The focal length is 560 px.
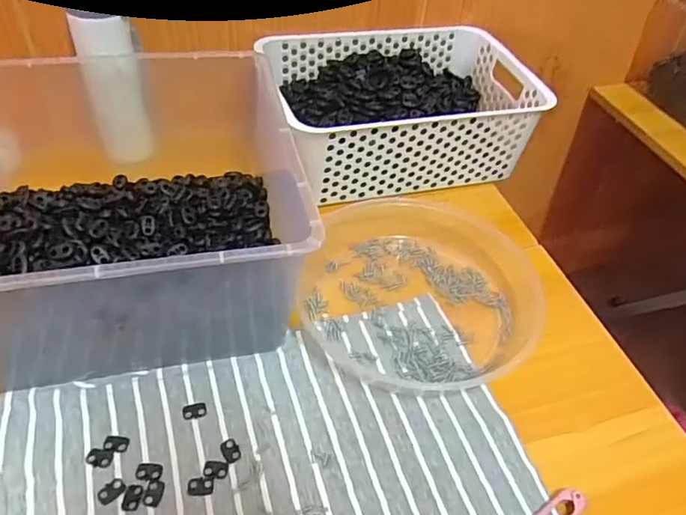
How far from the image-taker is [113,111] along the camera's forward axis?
59.9 centimetres

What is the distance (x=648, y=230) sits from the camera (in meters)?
1.092

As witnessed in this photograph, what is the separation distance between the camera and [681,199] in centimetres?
100.6

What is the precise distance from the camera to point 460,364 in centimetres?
49.4

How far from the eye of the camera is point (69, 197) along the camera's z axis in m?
0.544

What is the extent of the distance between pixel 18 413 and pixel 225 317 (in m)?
0.174

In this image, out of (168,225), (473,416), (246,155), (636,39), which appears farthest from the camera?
(636,39)

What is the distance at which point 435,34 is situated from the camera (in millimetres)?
750

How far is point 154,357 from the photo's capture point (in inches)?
18.67

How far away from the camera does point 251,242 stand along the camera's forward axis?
52.9 cm

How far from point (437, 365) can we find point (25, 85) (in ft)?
1.777

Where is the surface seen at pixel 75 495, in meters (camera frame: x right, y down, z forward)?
(-0.189, 0.168, 0.395)

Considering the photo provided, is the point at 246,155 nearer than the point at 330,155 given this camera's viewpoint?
No

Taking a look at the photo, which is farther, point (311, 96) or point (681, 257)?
point (681, 257)

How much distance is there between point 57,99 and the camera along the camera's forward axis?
2.109 ft

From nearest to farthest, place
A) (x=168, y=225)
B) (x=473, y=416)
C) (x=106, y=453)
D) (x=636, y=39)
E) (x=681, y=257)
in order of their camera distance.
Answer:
1. (x=106, y=453)
2. (x=473, y=416)
3. (x=168, y=225)
4. (x=636, y=39)
5. (x=681, y=257)

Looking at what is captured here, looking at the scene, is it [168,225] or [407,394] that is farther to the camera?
[168,225]

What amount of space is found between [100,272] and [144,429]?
145 mm

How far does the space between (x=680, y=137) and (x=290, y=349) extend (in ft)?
2.277

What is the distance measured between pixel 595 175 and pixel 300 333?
88.2cm

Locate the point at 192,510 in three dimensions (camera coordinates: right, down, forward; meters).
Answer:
(-0.106, 0.178, 0.394)

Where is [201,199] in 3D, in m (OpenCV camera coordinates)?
(-0.143, -0.058, 0.564)

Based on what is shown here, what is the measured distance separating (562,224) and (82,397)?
3.536 ft
